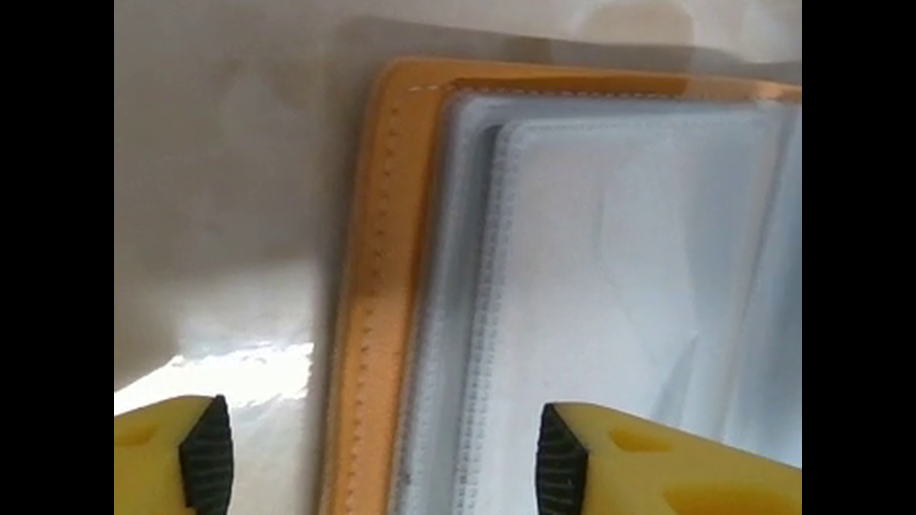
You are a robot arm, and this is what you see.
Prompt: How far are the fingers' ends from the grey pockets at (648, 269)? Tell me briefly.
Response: I'd put it at 2.4 in.

